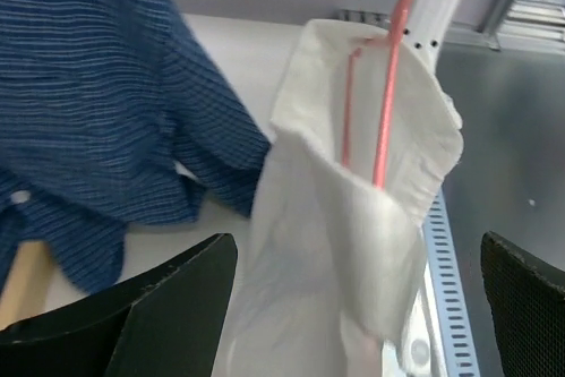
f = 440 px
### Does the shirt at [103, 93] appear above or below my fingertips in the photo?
above

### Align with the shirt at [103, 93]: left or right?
left

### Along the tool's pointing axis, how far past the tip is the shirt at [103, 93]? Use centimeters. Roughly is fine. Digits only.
21

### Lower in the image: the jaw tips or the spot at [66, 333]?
the spot at [66, 333]

